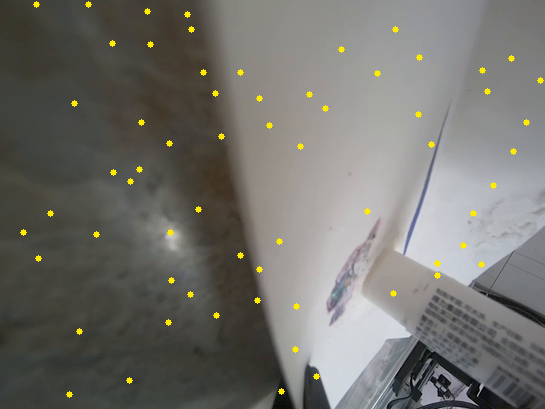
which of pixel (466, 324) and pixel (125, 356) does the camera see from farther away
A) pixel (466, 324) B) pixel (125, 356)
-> A
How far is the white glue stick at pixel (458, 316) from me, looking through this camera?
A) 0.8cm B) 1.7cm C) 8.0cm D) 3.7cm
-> C
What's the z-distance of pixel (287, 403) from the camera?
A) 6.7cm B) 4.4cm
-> A
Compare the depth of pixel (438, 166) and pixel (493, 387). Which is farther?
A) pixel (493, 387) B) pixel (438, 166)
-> B
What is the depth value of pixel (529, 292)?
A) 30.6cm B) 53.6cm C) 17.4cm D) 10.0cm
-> B
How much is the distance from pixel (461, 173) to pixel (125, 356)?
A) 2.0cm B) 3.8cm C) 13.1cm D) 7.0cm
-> C
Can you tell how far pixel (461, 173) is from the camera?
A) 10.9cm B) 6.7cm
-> A
